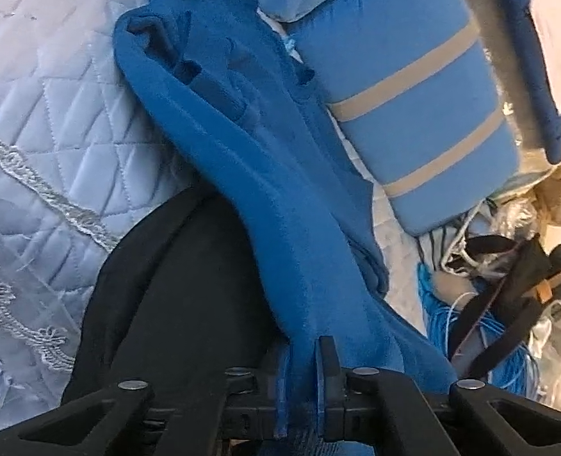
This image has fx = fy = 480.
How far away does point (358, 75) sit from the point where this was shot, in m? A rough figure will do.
0.78 meters
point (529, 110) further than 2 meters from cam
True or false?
False
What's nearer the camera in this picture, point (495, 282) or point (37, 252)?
Point (37, 252)
